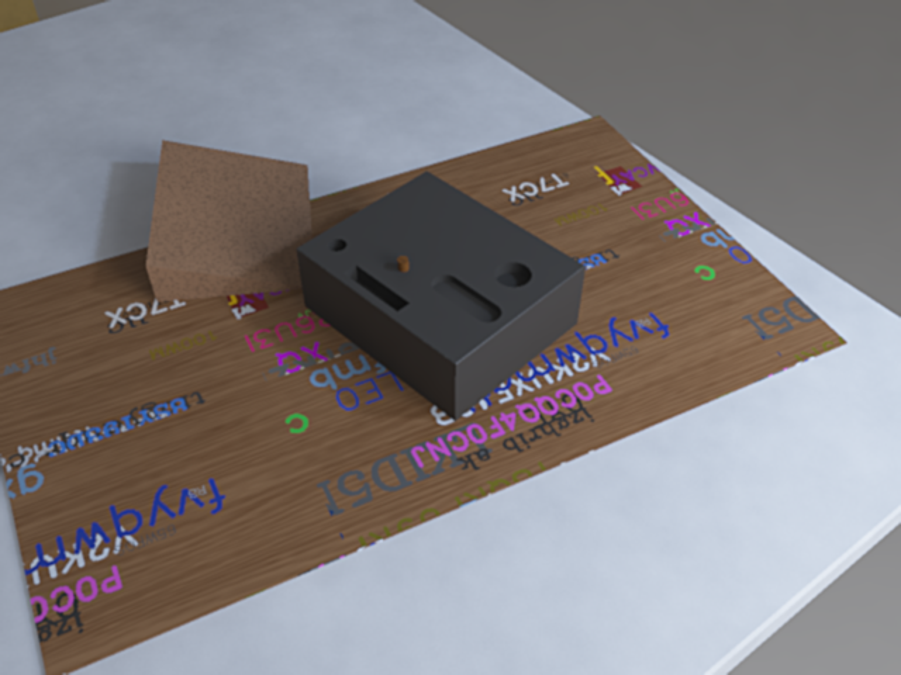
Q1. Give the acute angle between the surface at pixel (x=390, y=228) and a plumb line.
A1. 90 degrees

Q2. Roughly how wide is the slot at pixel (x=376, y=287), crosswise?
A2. 1.0 cm

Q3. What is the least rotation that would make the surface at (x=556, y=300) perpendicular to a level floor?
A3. 0 degrees

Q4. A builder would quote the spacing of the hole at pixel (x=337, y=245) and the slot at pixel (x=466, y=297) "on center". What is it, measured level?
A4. 9.2 cm

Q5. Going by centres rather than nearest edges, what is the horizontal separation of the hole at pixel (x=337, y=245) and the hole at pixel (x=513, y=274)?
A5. 11.1 cm

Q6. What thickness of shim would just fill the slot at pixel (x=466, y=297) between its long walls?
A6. 1.7 cm

